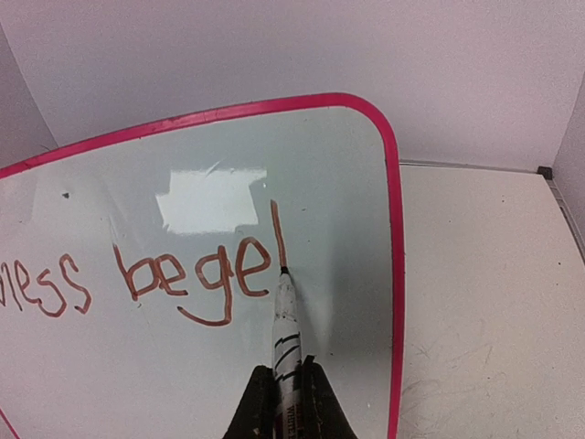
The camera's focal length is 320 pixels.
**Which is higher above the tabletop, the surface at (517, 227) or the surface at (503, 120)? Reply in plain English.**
Of the surface at (517, 227) and the surface at (503, 120), the surface at (503, 120) is higher.

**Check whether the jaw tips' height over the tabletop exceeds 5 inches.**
yes

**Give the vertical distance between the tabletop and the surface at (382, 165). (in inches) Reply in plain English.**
Measured up from the tabletop, the surface at (382, 165) is at 8.7 inches.

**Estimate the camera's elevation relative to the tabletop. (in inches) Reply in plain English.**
The lens's height over the tabletop is 11.9 inches.

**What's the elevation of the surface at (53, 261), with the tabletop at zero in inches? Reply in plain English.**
Measured up from the tabletop, the surface at (53, 261) is at 8.1 inches.

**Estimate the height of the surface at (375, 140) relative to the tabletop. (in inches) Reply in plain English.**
Relative to the tabletop, the height of the surface at (375, 140) is 9.1 inches.

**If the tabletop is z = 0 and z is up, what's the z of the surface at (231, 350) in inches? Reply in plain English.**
Measured up from the tabletop, the surface at (231, 350) is at 6.2 inches.

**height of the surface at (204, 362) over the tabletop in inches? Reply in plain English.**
Relative to the tabletop, the height of the surface at (204, 362) is 6.0 inches.

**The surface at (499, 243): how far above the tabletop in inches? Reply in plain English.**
Relative to the tabletop, the height of the surface at (499, 243) is 0.0 inches.

